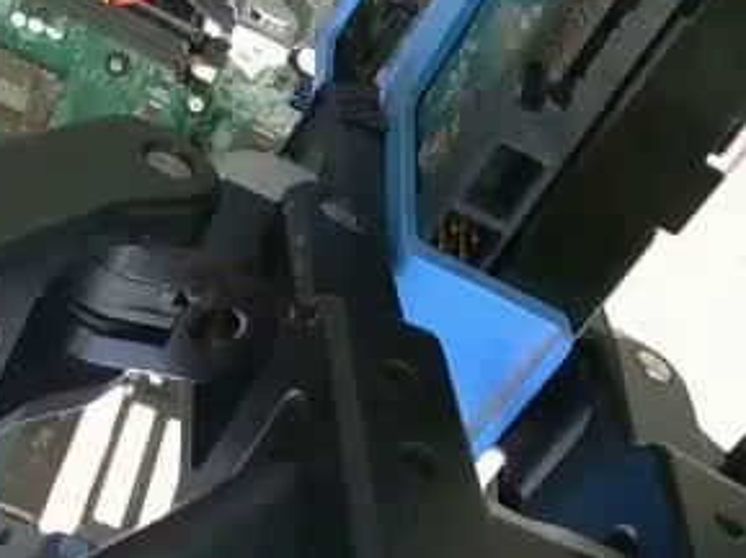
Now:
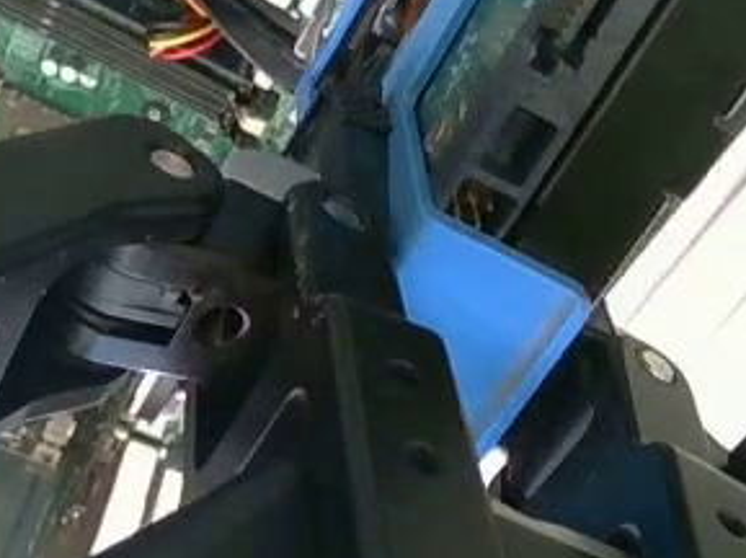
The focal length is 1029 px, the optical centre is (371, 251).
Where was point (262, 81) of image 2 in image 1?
[211, 29]
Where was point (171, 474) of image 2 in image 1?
[137, 408]
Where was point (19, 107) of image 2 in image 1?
out of view
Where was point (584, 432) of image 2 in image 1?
on the gripper
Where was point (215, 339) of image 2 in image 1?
on the gripper
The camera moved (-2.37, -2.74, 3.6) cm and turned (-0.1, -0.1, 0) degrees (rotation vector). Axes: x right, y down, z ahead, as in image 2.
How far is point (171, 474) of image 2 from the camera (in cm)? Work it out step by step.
Same point in image 1: (137, 408)
Lens distortion: small
Corrected for the turn = (137, 408) rotated by (0.1, 0.1, 0) degrees = (139, 406)
Disparity in y = 406 - 474 = -68 px
Pixels from centre = 406 - 251 = 155 px
Depth = (focal length × move down - pixels from centre × move ahead) / disparity = (1029 × (-2.74) - 155 × 3.6) / (-68) = (-2819.46 - 558) / (-68) = -3377.46 / (-68) = 49.7 cm
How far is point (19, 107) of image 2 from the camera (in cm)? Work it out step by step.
Same point in image 1: out of view, so can't triangulate
Depth ≈ 41.6 cm
